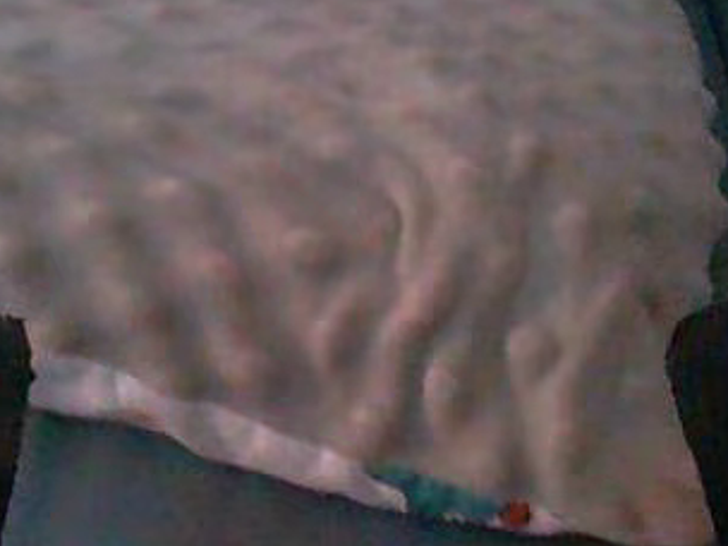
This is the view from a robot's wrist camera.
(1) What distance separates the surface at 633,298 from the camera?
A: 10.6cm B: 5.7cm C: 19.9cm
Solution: C
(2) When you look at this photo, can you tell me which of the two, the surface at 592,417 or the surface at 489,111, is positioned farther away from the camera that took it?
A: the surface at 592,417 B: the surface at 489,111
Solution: B
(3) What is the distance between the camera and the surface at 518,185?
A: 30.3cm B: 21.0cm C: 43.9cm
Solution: B
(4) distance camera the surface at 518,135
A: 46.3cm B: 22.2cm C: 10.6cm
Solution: B
